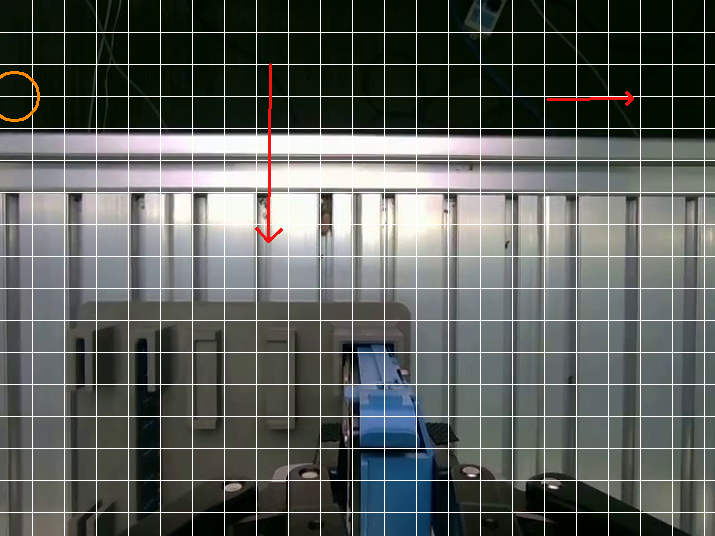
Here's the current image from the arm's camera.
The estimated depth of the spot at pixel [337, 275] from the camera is 0.284 metres.
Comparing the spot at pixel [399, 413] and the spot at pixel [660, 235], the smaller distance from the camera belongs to the spot at pixel [399, 413].
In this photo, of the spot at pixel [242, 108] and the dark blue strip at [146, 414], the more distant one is the spot at pixel [242, 108].
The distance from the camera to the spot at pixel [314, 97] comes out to 1.101 metres.
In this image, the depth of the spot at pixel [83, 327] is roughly 0.275 metres.
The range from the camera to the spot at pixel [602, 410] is 0.287 metres.
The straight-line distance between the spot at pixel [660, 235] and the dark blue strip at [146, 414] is 0.340 metres.
